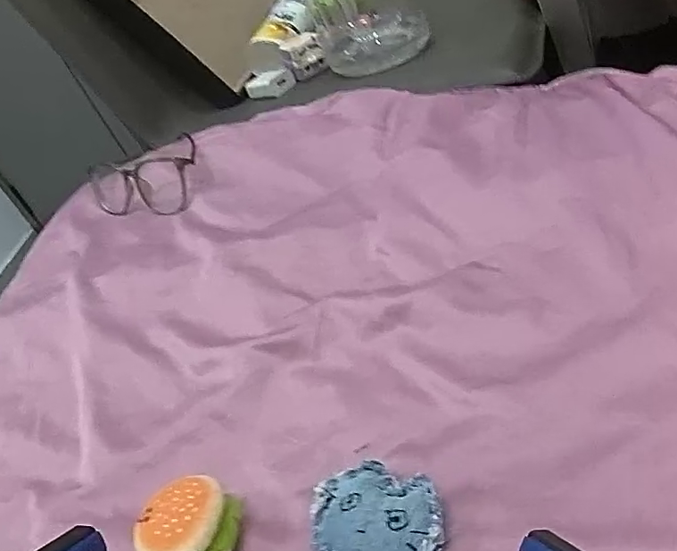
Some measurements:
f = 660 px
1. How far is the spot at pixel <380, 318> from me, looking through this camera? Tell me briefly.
The spot at pixel <380, 318> sits about 37.8 cm away.
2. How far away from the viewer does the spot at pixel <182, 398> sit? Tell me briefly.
I'd say 39.8 cm.
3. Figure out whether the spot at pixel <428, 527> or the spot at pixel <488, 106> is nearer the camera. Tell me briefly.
The spot at pixel <428, 527>, I think.
